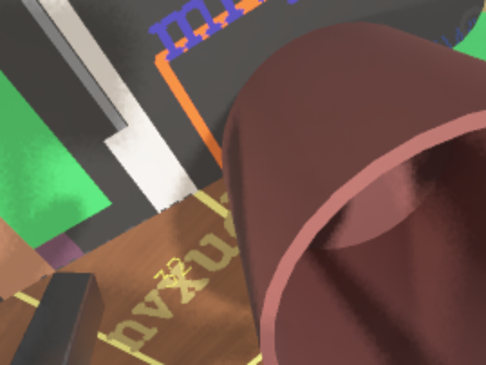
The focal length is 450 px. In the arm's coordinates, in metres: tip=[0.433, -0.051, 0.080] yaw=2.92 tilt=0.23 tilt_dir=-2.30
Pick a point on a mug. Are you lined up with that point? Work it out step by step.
Mug: pixel (434, 226)
Where the gripper would land: (254, 142)
Offset right in the image ≈ 0.067 m
Offset up in the image ≈ -0.031 m
Image right, in the arm's axes = (cos(yaw), sin(yaw)) = (cos(2.92), sin(2.92)) = (-0.976, 0.220)
Image up, in the arm's axes = (-sin(yaw), cos(yaw)) = (-0.220, -0.976)
Move = offset right × image right + offset up × image up = 0.067 × (-0.976, 0.220) + (-0.031) × (-0.220, -0.976) = (-0.059, 0.045) m
New position = tip + move = (0.433, -0.051) + (-0.059, 0.045) = (0.374, -0.006) m
Distance to move = √((-0.059)² + 0.045²) = 0.074 m
Lined up (within 0.02 m)? 0.074 ≥ 0.02, so no
